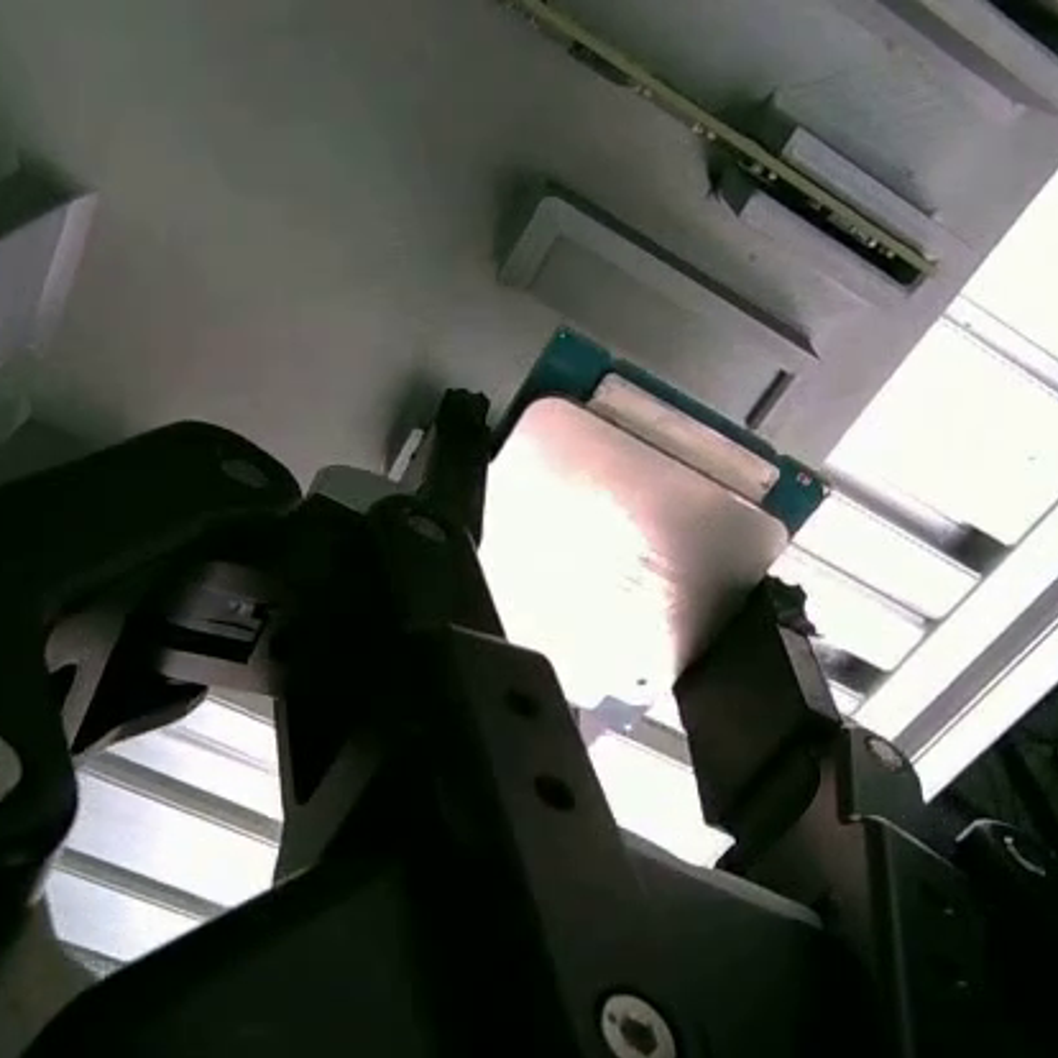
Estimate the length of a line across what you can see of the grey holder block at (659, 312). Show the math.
Real span ≈ 5.5 cm
Edges: (522, 229), (786, 389)
Span in pixels = √((786 - 522)² + (389 - 229)²) = 309 px
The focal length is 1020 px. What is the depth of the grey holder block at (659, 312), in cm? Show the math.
Depth = focal length · real span / span in pixels = 1020 · 5.5 / 309 = 18.2 cm
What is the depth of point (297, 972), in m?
0.064
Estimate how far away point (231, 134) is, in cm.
17.1
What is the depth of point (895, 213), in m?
0.155
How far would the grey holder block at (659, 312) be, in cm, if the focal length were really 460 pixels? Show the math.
Depth = focal length · real span / span in pixels = 460 · 5.5 / 309 = 8.2 cm
